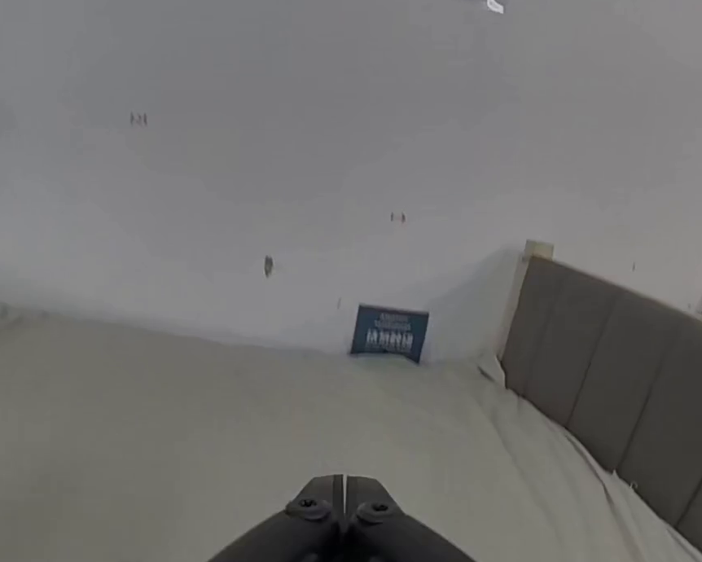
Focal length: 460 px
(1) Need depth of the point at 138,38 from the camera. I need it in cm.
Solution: 86.0
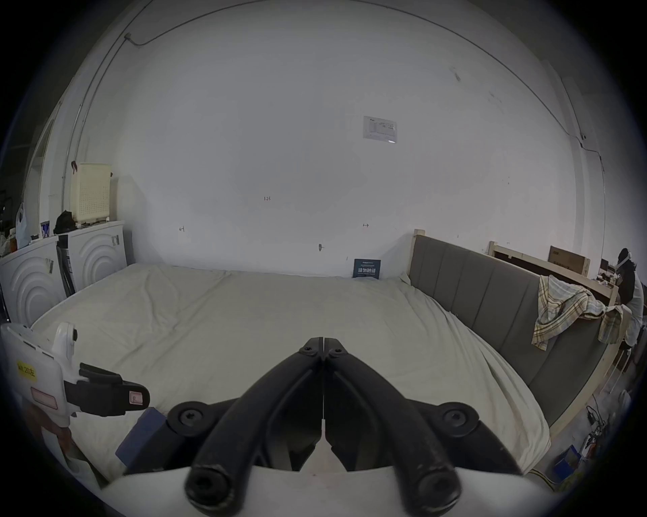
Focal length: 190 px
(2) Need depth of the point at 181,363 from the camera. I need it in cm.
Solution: 37.6
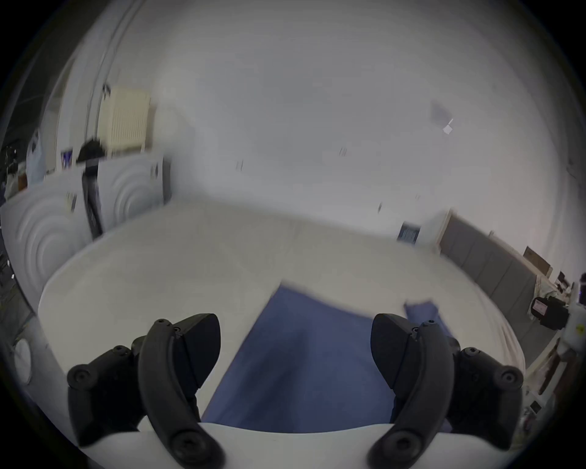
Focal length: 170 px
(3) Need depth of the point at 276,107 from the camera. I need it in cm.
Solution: 89.0
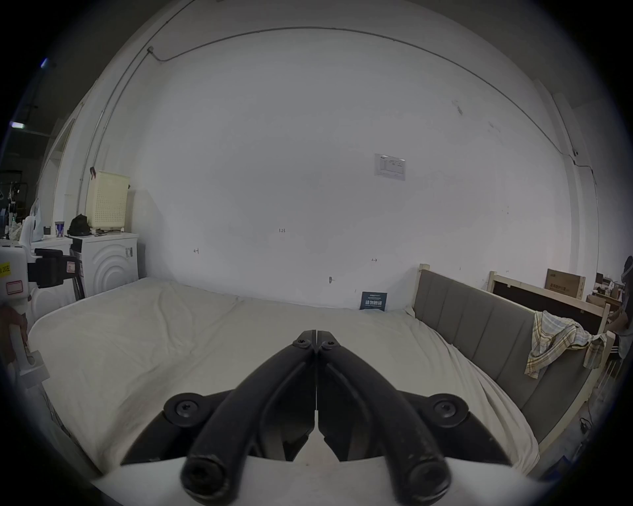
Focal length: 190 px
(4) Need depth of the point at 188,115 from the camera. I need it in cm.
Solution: 107.6
